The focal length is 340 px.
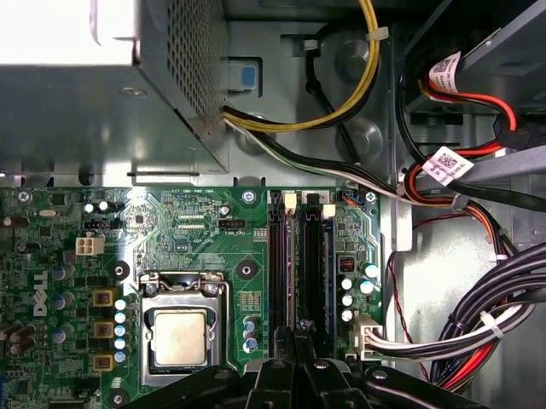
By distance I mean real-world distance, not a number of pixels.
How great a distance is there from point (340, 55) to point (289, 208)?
10.8 centimetres

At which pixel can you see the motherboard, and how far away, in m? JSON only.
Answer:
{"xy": [196, 221], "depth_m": 0.201}

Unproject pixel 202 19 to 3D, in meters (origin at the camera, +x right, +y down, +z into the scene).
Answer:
(-0.026, -0.071, 0.126)

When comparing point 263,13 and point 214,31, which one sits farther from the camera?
point 263,13

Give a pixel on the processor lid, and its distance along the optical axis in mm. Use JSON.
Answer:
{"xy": [181, 336], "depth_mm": 193}

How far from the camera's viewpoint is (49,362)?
19.6cm

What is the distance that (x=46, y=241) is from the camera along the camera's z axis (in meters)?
0.20

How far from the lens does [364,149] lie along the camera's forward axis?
0.21 meters

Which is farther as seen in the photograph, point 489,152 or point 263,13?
point 263,13

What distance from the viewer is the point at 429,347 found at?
0.508 ft

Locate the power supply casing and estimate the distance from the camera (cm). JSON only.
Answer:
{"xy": [184, 51], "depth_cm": 9.7}

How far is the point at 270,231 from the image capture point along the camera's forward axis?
0.649ft

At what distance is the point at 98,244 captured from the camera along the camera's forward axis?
194 millimetres

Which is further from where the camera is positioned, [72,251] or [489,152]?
[72,251]

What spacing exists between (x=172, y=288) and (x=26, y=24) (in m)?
0.16

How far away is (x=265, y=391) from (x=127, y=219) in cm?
14.9

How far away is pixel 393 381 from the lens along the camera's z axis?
0.307 ft

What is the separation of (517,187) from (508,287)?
0.04 meters

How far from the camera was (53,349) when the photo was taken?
0.644 feet

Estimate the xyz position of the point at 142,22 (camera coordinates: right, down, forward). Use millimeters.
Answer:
(-24, -35, 62)

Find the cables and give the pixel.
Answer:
(512, 276)
